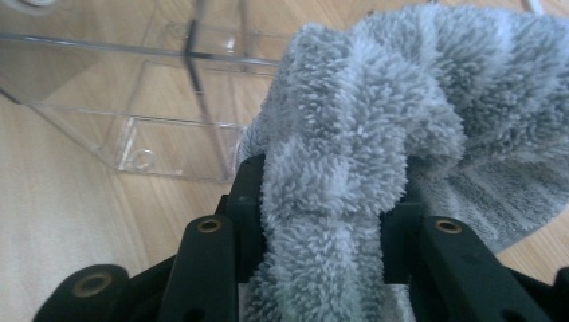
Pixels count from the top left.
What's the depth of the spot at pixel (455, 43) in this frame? 7.1cm
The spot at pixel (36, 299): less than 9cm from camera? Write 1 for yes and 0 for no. 0
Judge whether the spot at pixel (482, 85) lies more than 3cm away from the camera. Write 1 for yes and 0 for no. 1
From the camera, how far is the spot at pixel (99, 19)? 25.5cm
